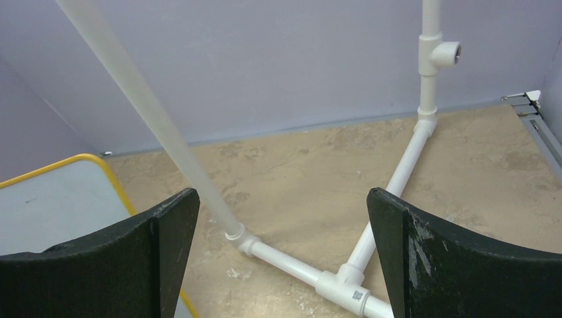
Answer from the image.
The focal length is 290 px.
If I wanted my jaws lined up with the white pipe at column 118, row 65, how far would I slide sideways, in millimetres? Left: 158 millimetres
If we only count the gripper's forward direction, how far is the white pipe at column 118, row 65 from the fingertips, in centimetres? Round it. 17 centimetres
